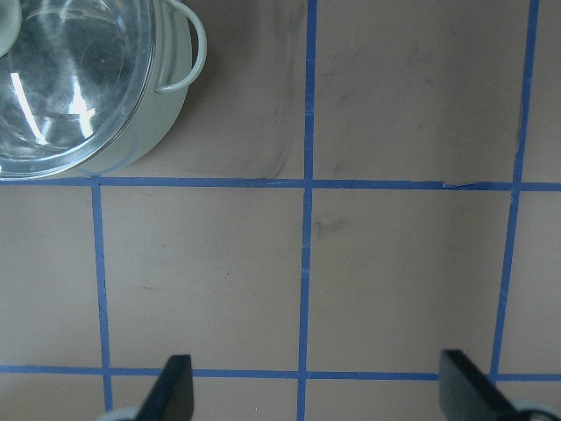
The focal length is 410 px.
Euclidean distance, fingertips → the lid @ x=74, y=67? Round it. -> Approximately 36 centimeters
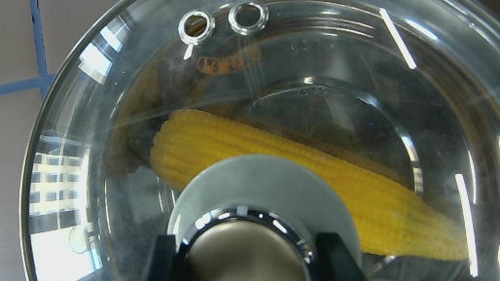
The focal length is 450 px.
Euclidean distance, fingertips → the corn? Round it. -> Approximately 10 centimeters
